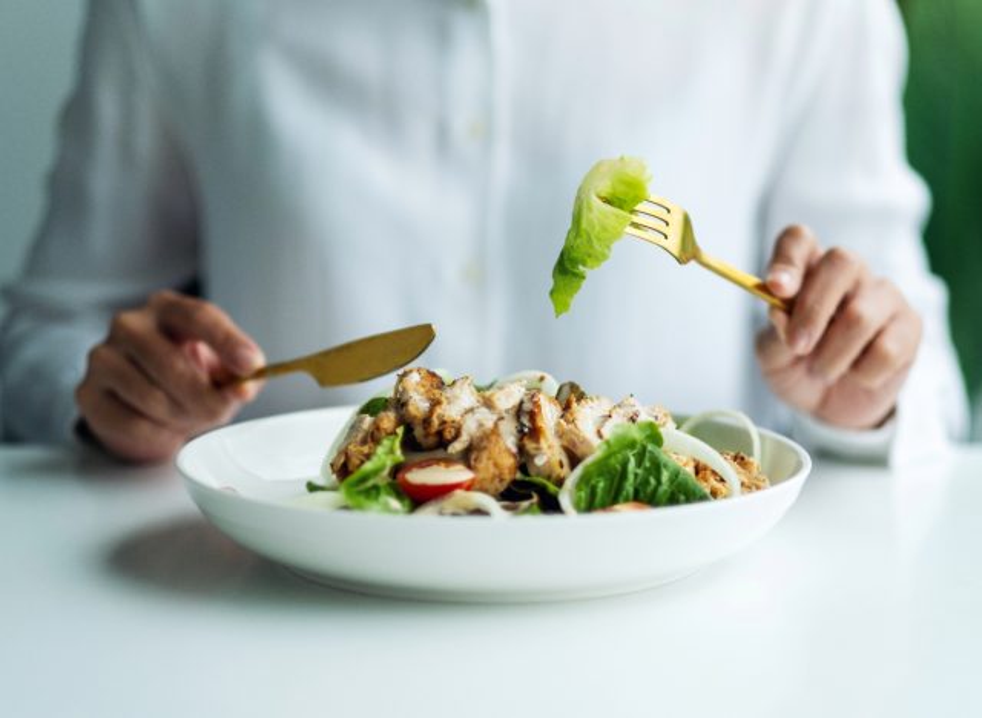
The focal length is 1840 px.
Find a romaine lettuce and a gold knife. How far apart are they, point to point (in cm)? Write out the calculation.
Romaine lettuce: at (597, 223), depth ≈ 79.6 cm
Gold knife: at (355, 358), depth ≈ 85.9 cm
Difference across the image ≈ 12.4 cm
Depth difference = 85.9 - 79.6 = 6.3 cm
Straight-line distance = sqrt(difference across the image^2 + depth difference^2) = sqrt(12.4^2 + 6.3^2) = 13.9 cm
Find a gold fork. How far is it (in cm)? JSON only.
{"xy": [685, 246], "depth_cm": 85.4}
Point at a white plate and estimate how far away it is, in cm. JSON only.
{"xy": [462, 545], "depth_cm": 67.4}
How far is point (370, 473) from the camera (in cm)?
73.0
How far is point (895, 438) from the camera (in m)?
0.997
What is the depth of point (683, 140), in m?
1.183
